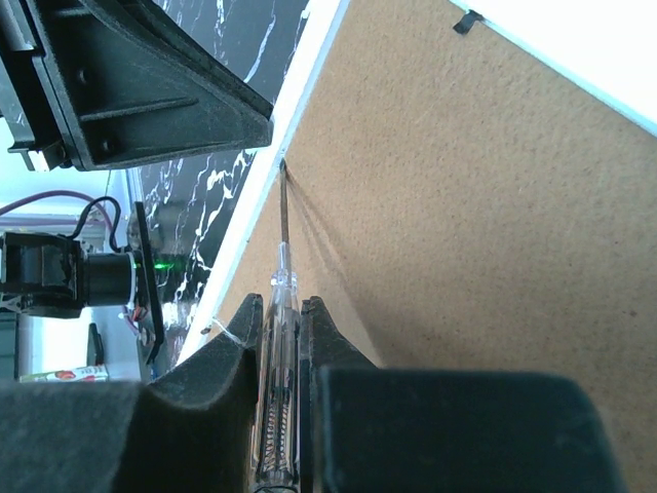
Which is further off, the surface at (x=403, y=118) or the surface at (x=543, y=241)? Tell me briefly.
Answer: The surface at (x=403, y=118) sits farther back.
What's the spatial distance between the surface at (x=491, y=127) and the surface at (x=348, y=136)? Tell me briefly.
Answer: 6.0 centimeters
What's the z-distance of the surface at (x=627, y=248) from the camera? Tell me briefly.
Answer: Roughly 8.9 centimeters.
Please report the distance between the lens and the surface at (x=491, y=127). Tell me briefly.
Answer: The camera is 11.4 centimeters from the surface at (x=491, y=127).
